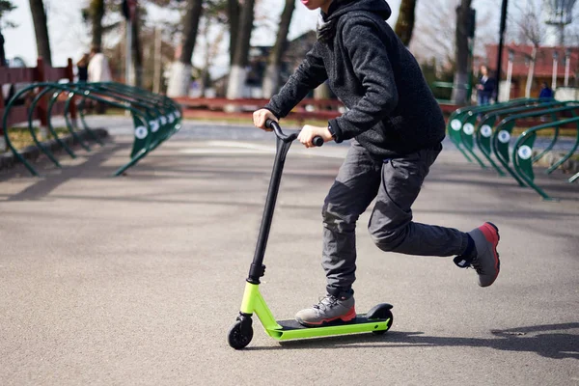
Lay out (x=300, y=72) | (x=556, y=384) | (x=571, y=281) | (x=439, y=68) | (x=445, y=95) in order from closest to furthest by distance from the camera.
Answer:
(x=556, y=384)
(x=300, y=72)
(x=571, y=281)
(x=445, y=95)
(x=439, y=68)

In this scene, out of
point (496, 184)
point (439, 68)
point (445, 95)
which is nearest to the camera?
point (496, 184)

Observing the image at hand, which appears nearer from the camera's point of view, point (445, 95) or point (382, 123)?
point (382, 123)

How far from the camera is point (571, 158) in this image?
13789 millimetres

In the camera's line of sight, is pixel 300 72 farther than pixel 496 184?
No

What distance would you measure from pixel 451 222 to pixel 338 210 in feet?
13.3

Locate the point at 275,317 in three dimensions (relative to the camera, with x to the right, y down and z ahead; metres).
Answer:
(-0.07, 0.64, 4.54)

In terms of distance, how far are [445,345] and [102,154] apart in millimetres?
10248

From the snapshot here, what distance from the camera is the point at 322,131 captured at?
3729 millimetres

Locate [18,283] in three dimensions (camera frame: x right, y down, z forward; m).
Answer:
(-1.58, 0.53, 5.14)

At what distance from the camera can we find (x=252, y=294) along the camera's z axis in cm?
397

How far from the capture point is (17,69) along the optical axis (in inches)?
478

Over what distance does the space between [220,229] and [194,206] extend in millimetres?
1325

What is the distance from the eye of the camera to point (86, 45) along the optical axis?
59500mm

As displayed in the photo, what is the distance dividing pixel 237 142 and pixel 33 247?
11151mm

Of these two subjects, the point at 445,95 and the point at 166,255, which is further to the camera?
the point at 445,95

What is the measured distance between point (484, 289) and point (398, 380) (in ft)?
6.31

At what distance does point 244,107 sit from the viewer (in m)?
30.2

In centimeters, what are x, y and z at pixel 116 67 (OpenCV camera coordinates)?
(-1325, -963, 6744)

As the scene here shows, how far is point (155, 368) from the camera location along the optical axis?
12.0 ft

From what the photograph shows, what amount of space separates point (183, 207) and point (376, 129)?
182 inches

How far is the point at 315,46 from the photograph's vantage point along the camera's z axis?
419 cm

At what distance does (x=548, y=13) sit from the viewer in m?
22.4
